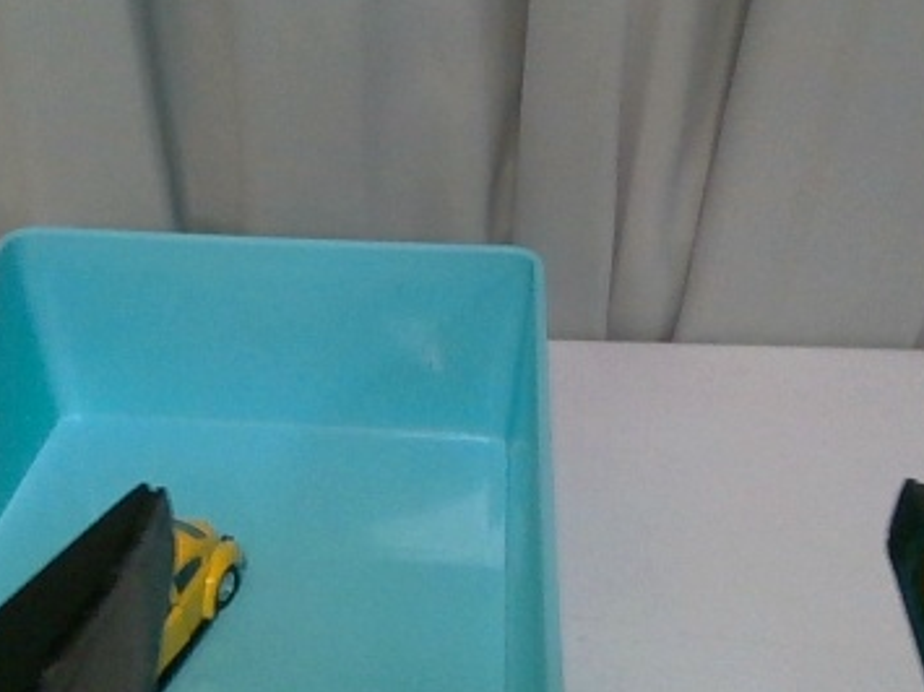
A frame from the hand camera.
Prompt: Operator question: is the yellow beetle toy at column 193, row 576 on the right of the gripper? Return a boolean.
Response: False

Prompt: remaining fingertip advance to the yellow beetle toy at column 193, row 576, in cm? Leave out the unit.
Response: 19.9

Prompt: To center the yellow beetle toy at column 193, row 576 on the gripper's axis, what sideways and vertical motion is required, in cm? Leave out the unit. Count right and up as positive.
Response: (-9.2, -21.9)

